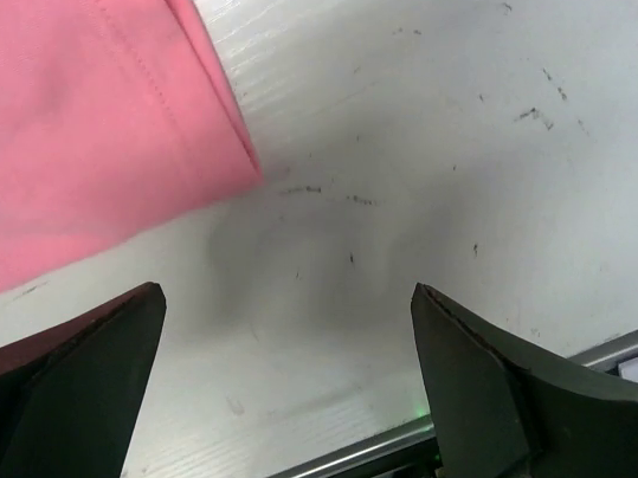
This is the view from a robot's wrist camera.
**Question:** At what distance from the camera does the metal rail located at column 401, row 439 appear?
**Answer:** Approx. 24.6 centimetres.

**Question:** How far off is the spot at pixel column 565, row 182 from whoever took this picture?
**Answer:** Approx. 18.1 centimetres.

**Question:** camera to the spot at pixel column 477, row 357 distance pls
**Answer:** Approx. 9.6 centimetres.

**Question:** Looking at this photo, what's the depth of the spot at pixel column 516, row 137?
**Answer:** Approx. 17.0 centimetres.

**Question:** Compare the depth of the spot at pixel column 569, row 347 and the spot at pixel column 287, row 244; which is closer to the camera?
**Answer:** The spot at pixel column 287, row 244.

